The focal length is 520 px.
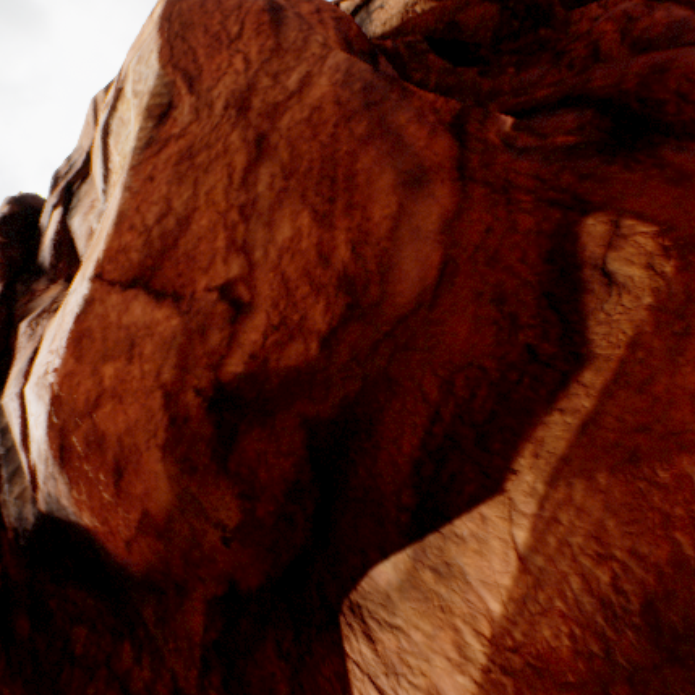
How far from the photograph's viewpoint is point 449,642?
2071mm

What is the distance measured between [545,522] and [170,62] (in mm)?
4050

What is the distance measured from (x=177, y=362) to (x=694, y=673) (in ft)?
8.80

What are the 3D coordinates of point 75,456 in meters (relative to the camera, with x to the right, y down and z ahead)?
(-1.66, 0.66, 3.07)

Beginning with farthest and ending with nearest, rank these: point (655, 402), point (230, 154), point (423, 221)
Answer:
point (230, 154) → point (423, 221) → point (655, 402)

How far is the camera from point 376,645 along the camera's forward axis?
2.32m

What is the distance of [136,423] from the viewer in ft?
9.49

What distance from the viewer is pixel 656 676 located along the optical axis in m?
1.75

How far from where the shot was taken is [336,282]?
3.04 m

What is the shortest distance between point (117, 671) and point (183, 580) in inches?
29.9

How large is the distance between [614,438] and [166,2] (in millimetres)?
5214

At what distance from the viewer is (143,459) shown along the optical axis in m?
2.85

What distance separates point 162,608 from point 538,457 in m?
2.50

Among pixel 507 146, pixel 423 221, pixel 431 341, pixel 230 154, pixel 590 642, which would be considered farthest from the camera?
pixel 230 154

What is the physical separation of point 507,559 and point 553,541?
19 cm

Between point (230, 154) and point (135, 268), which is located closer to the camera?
point (135, 268)

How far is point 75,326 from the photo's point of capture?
10.3 feet

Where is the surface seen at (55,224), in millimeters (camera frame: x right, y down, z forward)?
(-3063, -1285, 5402)

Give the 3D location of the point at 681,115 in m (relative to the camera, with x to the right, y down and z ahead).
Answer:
(1.68, -1.16, 2.72)

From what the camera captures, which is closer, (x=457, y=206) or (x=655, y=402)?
(x=655, y=402)

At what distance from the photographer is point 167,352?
302cm

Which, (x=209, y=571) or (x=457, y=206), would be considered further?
(x=209, y=571)

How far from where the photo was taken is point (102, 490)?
119 inches
